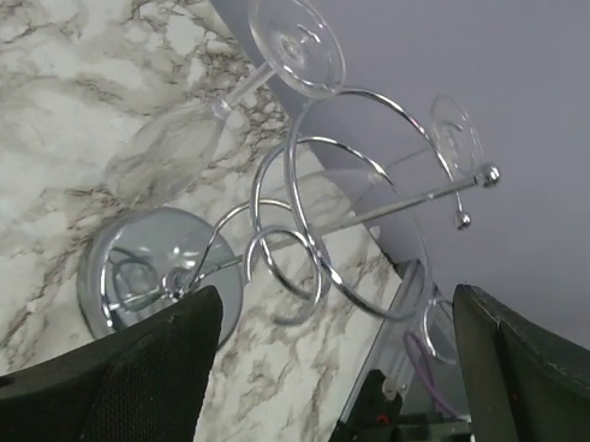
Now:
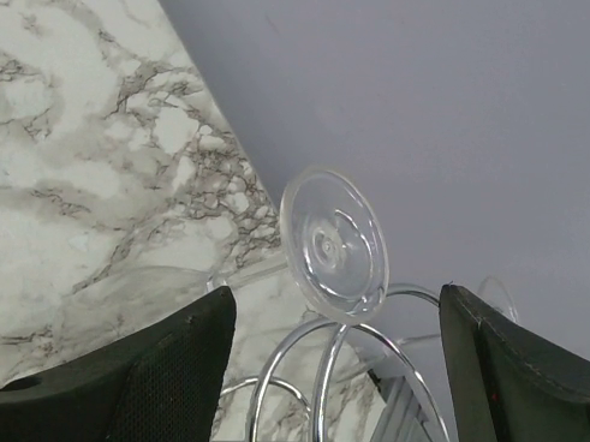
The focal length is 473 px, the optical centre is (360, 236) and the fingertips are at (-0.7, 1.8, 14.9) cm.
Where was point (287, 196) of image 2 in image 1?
[251, 14]
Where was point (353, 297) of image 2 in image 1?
[320, 84]
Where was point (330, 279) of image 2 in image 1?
[302, 72]
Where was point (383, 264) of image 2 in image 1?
[340, 58]
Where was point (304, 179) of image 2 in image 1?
out of view
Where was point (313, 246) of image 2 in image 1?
[282, 51]
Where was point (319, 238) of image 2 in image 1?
[284, 43]
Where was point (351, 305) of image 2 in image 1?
[318, 89]
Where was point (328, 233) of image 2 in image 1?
[291, 39]
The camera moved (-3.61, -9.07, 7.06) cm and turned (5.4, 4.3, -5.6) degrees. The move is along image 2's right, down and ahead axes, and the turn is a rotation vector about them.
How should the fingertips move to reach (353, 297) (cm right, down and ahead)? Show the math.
In image 1: (320, 84)
Lens distortion: small
With the camera's turn undone = (320, 84) rotated by (-5.4, -4.3, 5.6) degrees = (298, 126)
Disparity in y = 126 − 297 = -171 px
Pixels from centre = 126 − 236 = -110 px
Depth = (focal length × move down − pixels from centre × move ahead) / disparity = (473 × (-9.07) − (-110) × 7.06) / (-171) = (-4290.11 − (-776.6)) / (-171) = -3513.51 / (-171) = 20.5 cm
Right of the camera = (x − centre x) × depth / focal length = (353 − 360) × 20.5 / 473 = -0.3 cm
Down from the camera = (y − centre y) × depth / focal length = (297 − 236) × 20.5 / 473 = 2.6 cm
From the fingertips = (right, down, depth) − fingertips = (-0.3, 2.6, 20.5) − (-0.7, 1.8, 14.9) = (0.4, 0.8, 5.6) cm
Would closing now pinch that exact spot? no
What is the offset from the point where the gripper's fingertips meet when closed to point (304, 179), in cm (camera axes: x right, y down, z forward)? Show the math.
In image 1: out of view, so can't triangulate
Depth by eye ≈ 19.4 cm
Right of the camera = (x − centre x) × depth / focal length = (304 − 360) × 19.4 / 473 = -2.3 cm
Down from the camera = (y − centre y) × depth / focal length = (179 − 236) × 19.4 / 473 = -2.3 cm
From the fingertips = (right, down, depth) − fingertips = (-2.3, -2.3, 19.4) − (-0.7, 1.8, 14.9) = (-1.6, -4.1, 4.5) cm
Would closing now pinch that exact spot? no
